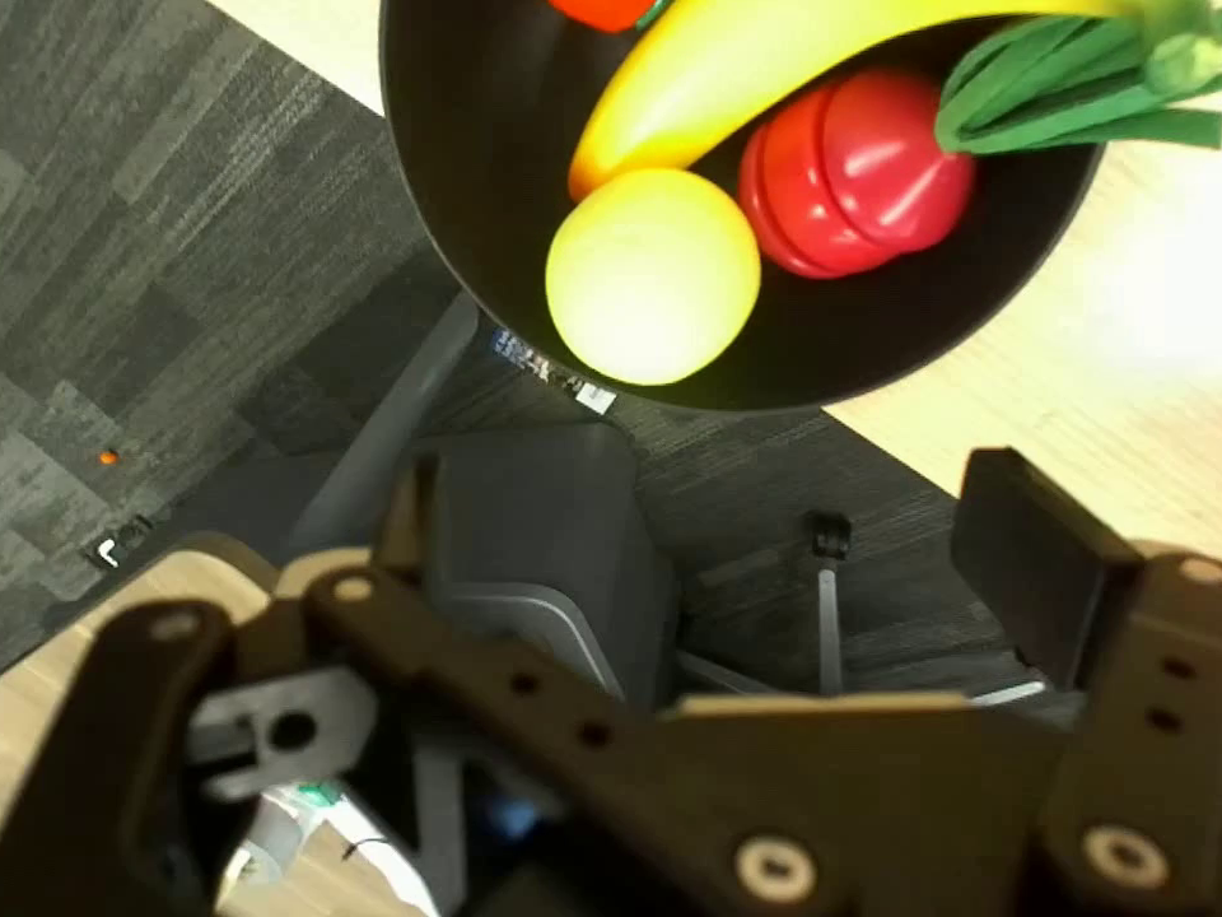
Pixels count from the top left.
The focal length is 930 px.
Determine the physical width of the pale yellow lemon-like fruit. Answer in a sentence.
I'd estimate 0.064 metres.
distance from camera to the banana? Tell me briefly.
Roughly 0.244 metres from the viewpoint.
Please report the distance between the lens and the pale yellow lemon-like fruit. Tell me briefly.
About 0.260 metres from the camera.
